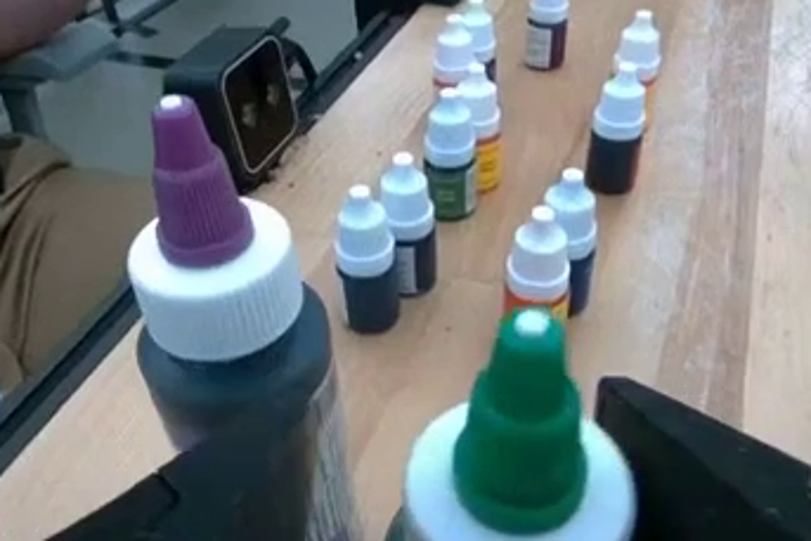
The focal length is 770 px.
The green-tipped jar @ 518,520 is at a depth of 0.087m.
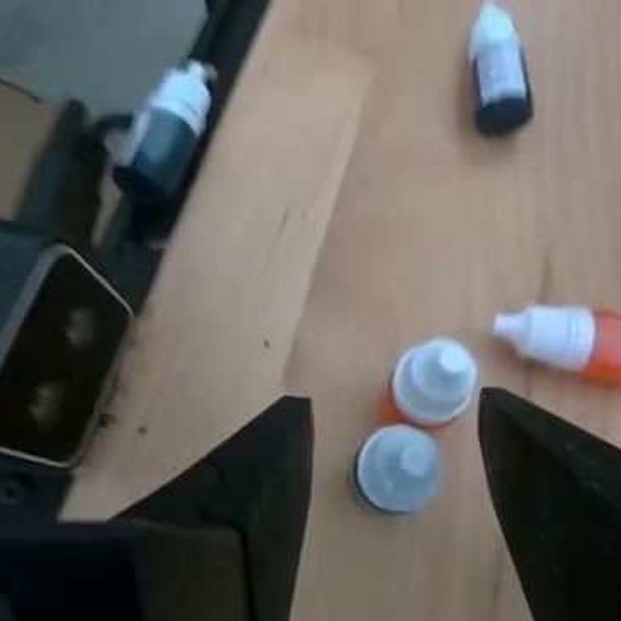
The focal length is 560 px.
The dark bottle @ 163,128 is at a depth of 0.166m.
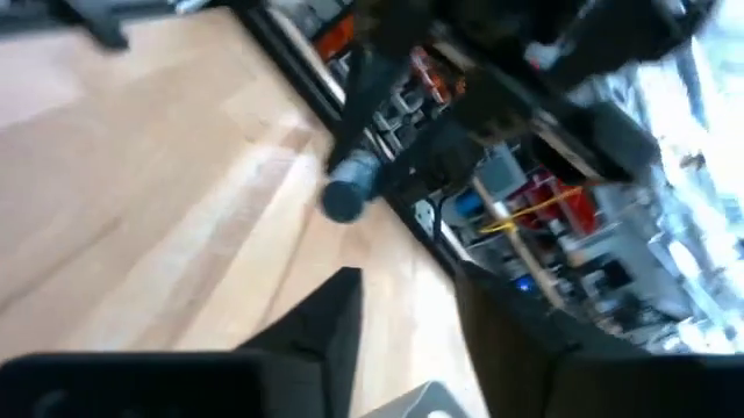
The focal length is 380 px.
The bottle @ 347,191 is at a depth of 0.144m.
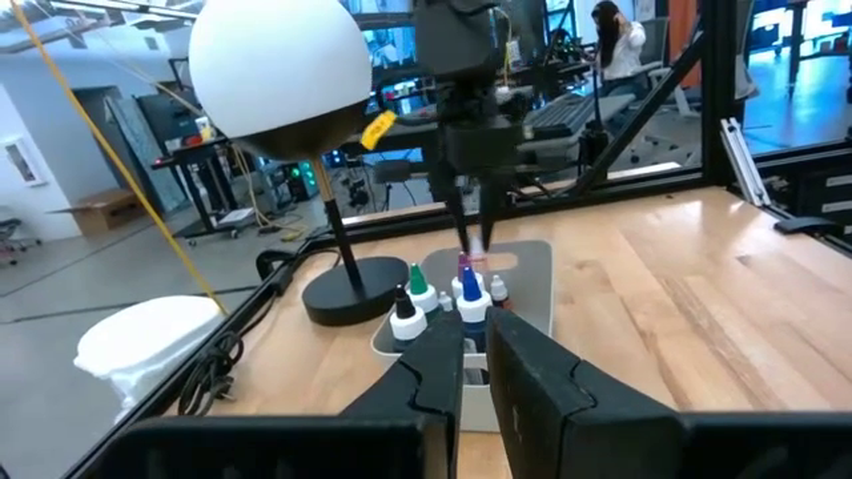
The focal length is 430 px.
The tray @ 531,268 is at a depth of 0.469m.
